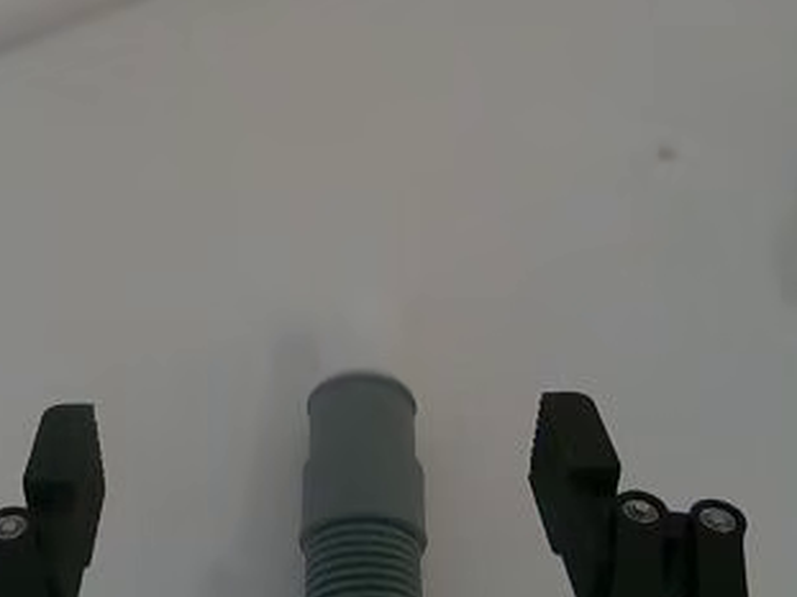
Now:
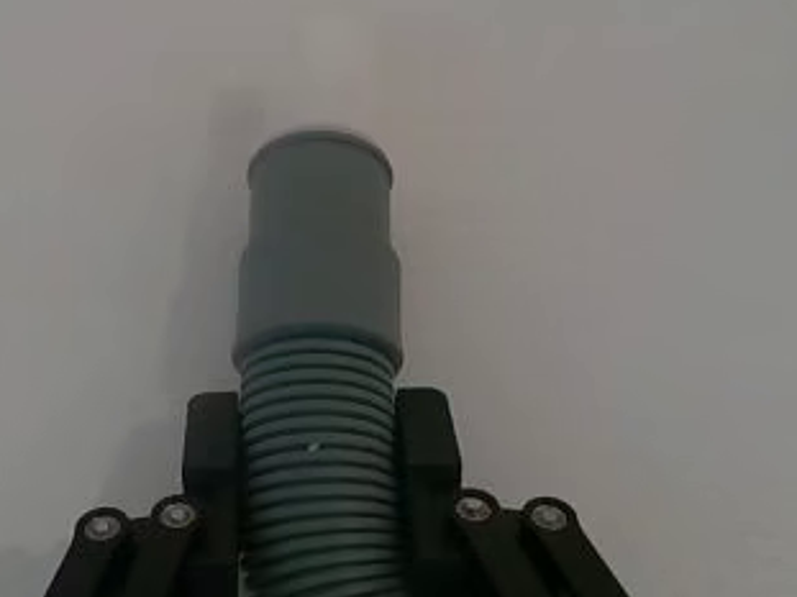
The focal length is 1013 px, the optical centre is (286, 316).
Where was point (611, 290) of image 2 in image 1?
hidden
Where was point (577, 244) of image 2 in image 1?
hidden
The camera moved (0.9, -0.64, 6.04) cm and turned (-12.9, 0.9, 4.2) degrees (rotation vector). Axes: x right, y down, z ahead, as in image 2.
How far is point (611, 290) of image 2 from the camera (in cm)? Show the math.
In image 1: hidden, so can't triangulate
Depth by eye ≈ 18.5 cm
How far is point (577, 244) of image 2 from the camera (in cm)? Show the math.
In image 1: hidden, so can't triangulate
Depth by eye ≈ 19.0 cm
